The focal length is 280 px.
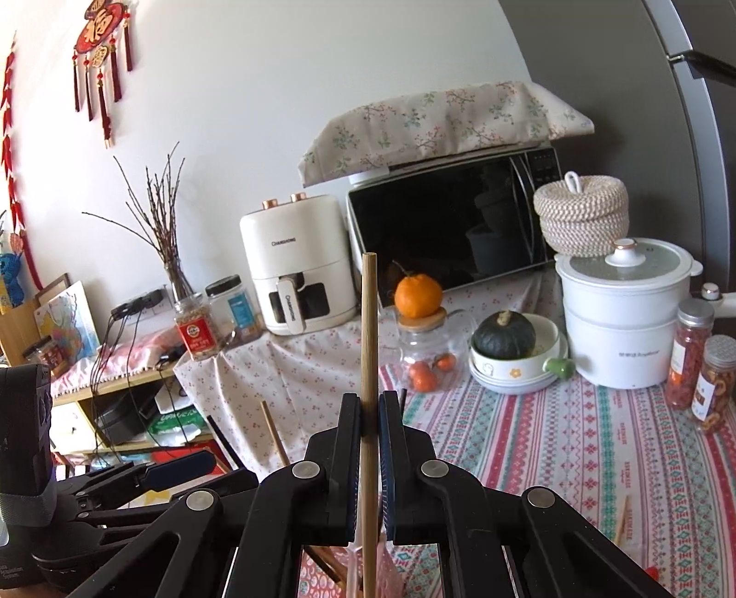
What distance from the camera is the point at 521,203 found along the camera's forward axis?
64.1cm

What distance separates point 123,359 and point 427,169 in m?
0.97

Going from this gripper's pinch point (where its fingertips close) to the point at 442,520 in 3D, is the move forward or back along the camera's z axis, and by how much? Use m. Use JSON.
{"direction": "back", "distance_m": 0.064}

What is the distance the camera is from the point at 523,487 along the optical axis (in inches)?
13.44

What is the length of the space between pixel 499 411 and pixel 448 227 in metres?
0.36

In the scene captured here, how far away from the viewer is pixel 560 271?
17.99 inches

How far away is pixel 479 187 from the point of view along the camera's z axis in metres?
0.62

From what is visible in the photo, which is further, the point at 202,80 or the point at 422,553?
the point at 202,80

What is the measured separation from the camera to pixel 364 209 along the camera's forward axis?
0.62 m

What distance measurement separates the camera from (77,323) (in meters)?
0.94

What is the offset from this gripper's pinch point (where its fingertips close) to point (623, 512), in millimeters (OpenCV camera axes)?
(277, 185, 114)

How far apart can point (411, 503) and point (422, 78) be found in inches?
41.31

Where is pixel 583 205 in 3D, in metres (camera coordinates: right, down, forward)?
(0.310, -0.151, 0.409)

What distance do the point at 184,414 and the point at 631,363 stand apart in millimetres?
1017

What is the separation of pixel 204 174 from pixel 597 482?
1.15m

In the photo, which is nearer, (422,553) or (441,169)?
(422,553)

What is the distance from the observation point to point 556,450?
1.218 ft

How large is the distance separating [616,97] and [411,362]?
740 mm

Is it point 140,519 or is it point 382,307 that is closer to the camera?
point 140,519

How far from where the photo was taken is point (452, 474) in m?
0.08

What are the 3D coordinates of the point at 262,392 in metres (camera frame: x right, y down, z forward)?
(-0.258, 0.200, 0.780)

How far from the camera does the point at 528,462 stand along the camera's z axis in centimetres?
37.3

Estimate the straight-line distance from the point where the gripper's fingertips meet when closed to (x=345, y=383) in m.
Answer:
0.68

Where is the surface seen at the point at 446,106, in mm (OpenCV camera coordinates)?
(143, -379, 545)

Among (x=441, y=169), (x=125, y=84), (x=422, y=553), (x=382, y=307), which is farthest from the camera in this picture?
(x=125, y=84)

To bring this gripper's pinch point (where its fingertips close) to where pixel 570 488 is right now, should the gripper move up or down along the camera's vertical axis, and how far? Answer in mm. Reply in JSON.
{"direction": "down", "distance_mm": 174}

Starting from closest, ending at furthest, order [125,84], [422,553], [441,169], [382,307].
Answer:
1. [422,553]
2. [441,169]
3. [382,307]
4. [125,84]
